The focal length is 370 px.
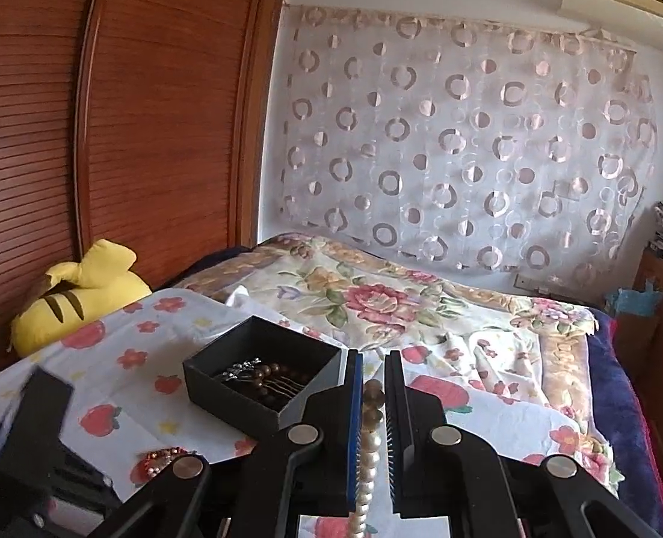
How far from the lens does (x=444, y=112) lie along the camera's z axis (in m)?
1.90

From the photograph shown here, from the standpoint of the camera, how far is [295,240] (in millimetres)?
1593

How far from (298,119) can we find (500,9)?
144.5 centimetres

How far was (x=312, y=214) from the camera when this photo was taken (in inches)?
96.43

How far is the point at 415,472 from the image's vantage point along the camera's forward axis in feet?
0.23

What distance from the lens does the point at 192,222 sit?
1308 millimetres

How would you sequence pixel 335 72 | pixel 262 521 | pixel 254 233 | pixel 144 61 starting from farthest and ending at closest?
pixel 254 233 > pixel 335 72 > pixel 144 61 > pixel 262 521

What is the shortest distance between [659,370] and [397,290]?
132.0cm

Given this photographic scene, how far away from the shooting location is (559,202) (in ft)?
5.79

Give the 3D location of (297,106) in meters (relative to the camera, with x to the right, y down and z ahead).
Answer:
(-0.241, -1.055, 2.256)

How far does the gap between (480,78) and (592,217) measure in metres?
1.01

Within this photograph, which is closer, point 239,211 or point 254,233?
point 239,211

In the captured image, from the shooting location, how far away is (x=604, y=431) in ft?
2.17

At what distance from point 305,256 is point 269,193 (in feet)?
3.97

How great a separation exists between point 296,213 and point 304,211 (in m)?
0.06

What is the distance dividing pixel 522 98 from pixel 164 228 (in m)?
1.87

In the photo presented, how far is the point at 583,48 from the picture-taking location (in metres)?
1.42

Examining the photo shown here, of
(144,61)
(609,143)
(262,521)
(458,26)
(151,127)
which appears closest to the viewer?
(262,521)

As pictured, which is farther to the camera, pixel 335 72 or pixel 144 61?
pixel 335 72

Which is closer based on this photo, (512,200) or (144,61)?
(144,61)

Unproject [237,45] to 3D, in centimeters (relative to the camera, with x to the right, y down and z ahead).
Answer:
(-38.4, -85.4, 121.6)

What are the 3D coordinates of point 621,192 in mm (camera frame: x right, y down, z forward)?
(1589, -434, 1557)

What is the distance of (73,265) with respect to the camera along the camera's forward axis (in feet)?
2.32
